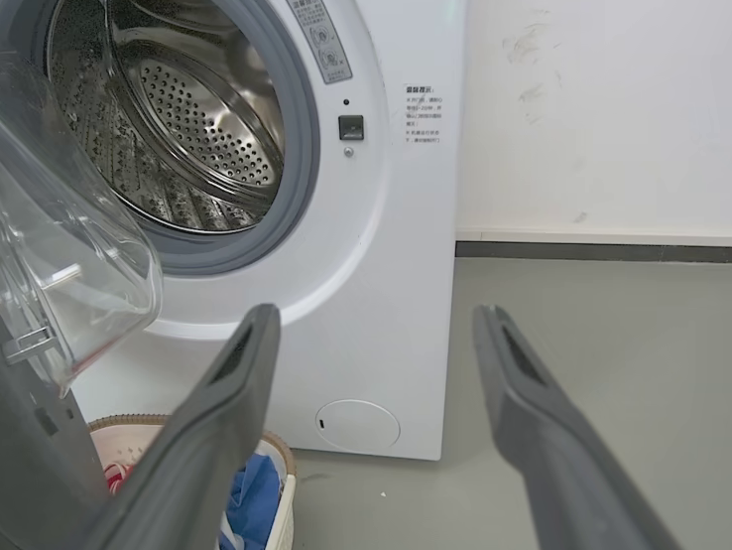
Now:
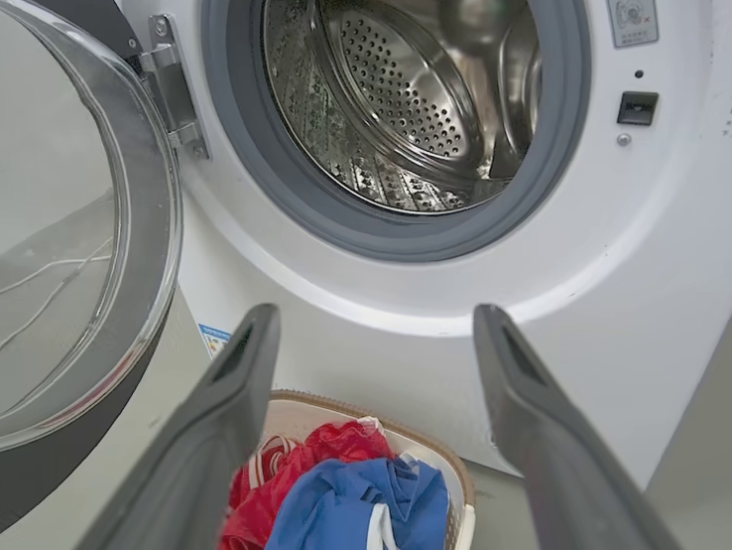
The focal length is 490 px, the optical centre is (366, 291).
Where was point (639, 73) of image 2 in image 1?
[346, 102]
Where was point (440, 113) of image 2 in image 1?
[246, 147]
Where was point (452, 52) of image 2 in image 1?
[245, 93]
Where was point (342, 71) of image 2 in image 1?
[148, 114]
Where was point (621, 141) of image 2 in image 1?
[347, 153]
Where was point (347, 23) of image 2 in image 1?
[146, 70]
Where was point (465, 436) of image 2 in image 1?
[285, 424]
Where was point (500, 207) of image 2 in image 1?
[273, 217]
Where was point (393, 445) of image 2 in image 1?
hidden
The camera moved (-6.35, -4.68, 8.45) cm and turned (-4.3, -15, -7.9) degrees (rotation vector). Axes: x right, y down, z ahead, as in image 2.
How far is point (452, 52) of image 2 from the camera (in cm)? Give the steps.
In image 1: (245, 93)
Lens distortion: small
With the camera's turn undone = (245, 93) rotated by (4.3, 15, 7.9) degrees = (404, 48)
Shift in x = 404 - 452 = -48 px
Pixels from centre = 404 - 366 = 38 px
Depth = (focal length * move right - pixels from centre * move ahead) / shift = (490 * (-6.35) - 38 * 8.45) / (-48) = (-3111.5 - 321.1) / (-48) = -3432.6 / (-48) = 71.5 cm
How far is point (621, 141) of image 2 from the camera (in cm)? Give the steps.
In image 1: (347, 153)
Lens distortion: small
With the camera's turn undone = (347, 153) rotated by (4.3, 15, 7.9) degrees = (501, 115)
Shift in x = 501 - 621 = -120 px
Pixels from centre = 501 - 366 = 135 px
Depth = (focal length * move right - pixels from centre * move ahead) / shift = (490 * (-6.35) - 135 * 8.45) / (-120) = (-3111.5 - 1140.75) / (-120) = -4252.25 / (-120) = 35.4 cm
